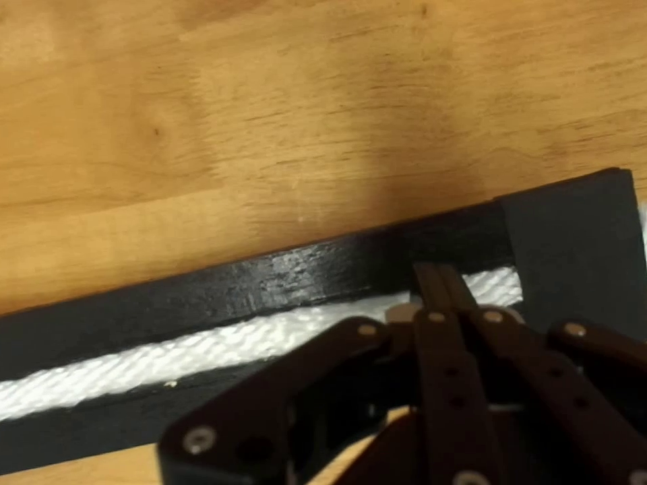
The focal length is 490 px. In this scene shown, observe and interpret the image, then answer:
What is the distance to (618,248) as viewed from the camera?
7.35 inches

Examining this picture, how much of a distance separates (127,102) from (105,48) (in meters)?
0.03

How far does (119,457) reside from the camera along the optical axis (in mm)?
277

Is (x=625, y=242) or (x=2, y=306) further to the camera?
(x=2, y=306)

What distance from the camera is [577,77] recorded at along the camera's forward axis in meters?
0.23

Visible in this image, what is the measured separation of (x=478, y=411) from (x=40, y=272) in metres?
0.26

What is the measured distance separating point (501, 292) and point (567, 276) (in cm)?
2.7

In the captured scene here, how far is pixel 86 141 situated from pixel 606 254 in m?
0.25

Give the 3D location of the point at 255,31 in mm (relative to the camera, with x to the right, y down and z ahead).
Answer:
(-32, -102, 242)

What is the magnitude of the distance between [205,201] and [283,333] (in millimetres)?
93

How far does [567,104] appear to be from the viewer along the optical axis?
232 millimetres

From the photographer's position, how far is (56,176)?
26.1cm

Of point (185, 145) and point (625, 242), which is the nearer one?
point (625, 242)

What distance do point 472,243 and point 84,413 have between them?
6.97 inches

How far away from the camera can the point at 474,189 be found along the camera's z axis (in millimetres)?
241

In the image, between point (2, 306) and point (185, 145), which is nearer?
point (185, 145)

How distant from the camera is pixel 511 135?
236mm

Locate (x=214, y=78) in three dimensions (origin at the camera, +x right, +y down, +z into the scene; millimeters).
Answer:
(-53, -81, 246)

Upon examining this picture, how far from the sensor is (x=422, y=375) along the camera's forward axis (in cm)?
9.5

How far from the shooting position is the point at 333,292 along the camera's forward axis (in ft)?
0.66

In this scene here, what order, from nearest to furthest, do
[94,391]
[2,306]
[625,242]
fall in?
[625,242] < [94,391] < [2,306]

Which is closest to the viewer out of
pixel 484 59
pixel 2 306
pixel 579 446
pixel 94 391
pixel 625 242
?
pixel 579 446

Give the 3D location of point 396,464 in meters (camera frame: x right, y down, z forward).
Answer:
(0.012, 0.037, 0.081)
